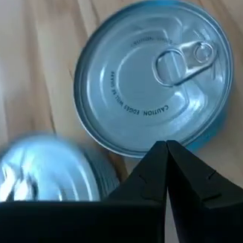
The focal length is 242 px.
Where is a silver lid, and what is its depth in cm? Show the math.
Position in the image: (152, 79)
Endpoints: (74, 78), (232, 78)
Size in pixels = 232 - 74 = 158 px
Real size ≈ 8.2 cm
Depth = focal length · real size / size in pixels = 242 · 8.2 / 158 = 12.6 cm
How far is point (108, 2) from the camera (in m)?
0.167
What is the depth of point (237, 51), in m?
0.134
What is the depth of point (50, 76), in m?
0.171
